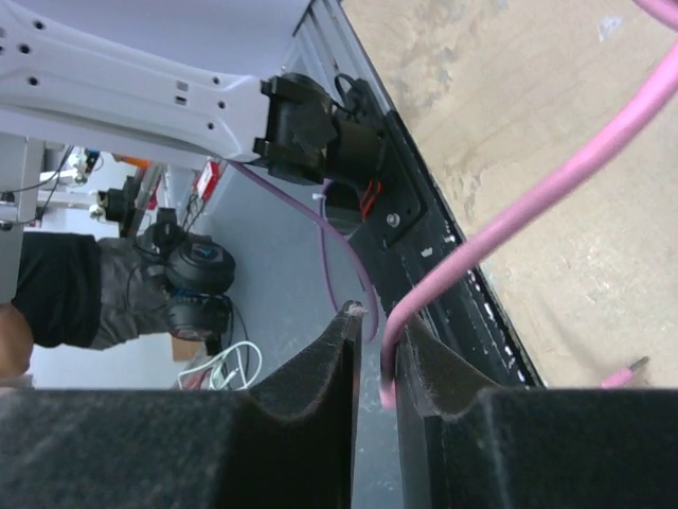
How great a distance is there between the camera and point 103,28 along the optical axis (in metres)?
0.606

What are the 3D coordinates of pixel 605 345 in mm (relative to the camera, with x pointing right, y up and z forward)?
(175, -60, 286)

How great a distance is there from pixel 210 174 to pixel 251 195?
0.584 feet

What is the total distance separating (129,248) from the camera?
61.18 inches

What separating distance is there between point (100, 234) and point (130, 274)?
0.264 meters

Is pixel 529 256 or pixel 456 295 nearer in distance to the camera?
pixel 529 256

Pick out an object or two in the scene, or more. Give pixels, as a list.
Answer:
- pink cable (559, 180)

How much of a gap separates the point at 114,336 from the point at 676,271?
1.574 m

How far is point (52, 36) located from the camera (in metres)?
0.303

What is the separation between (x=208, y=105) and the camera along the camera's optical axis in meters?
0.358

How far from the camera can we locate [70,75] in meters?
0.310

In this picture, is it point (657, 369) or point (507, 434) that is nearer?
point (507, 434)

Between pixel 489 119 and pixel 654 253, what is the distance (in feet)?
0.576

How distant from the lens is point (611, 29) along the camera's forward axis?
0.300 metres

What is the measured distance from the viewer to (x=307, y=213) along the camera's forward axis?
426mm

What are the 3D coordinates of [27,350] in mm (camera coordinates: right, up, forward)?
(-817, -253, 1276)

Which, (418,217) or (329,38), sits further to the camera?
(329,38)

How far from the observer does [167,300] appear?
0.752 metres
